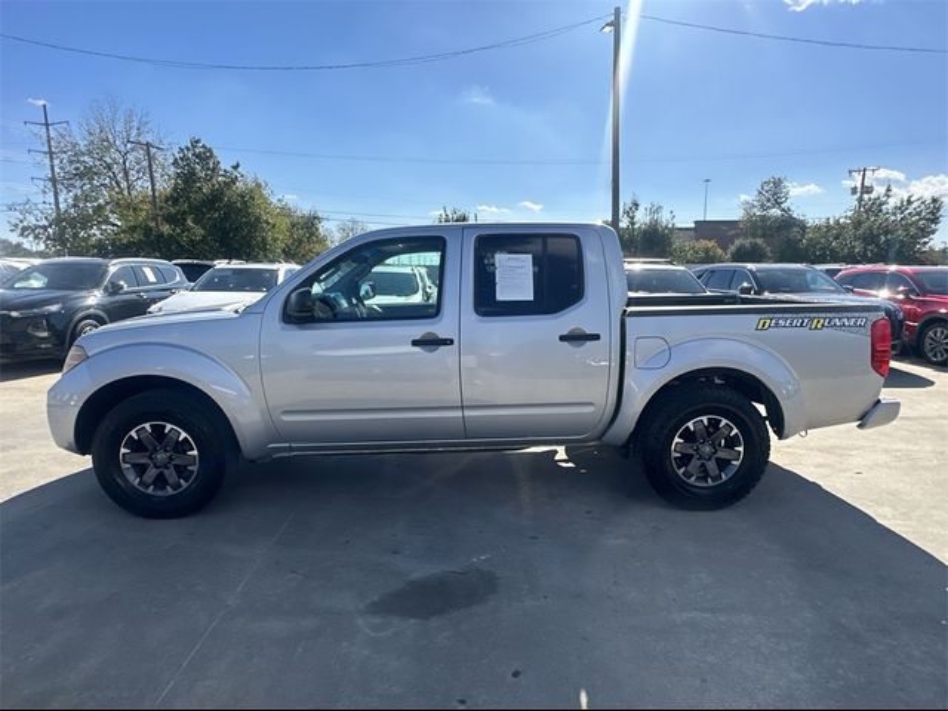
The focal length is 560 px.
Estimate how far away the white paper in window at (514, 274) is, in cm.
379.9
